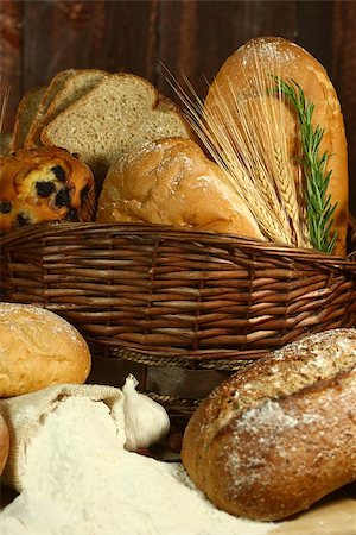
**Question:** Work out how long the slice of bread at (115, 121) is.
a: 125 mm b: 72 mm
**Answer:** a

